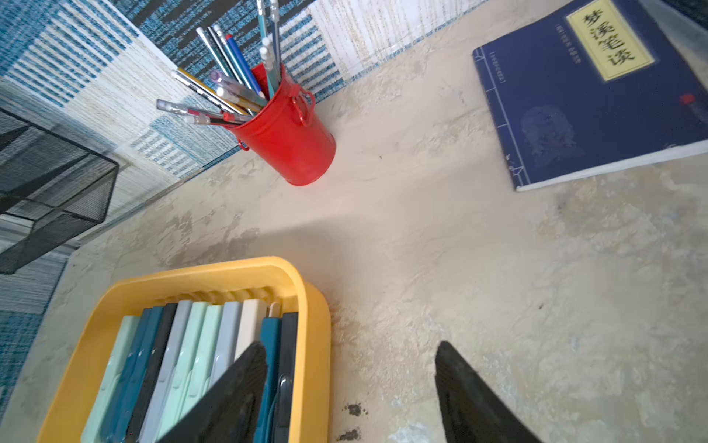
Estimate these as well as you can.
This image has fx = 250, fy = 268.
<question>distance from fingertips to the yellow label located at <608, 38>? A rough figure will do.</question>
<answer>approximately 34 cm</answer>
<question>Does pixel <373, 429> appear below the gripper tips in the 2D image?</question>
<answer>yes</answer>
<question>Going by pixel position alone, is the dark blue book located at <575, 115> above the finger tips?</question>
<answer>yes</answer>
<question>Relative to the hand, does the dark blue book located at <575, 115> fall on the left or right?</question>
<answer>right</answer>
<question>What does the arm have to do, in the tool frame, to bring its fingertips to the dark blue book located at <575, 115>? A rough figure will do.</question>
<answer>20 cm right, 7 cm up, 17 cm forward</answer>
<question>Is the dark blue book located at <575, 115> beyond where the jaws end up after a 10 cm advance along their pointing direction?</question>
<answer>yes</answer>
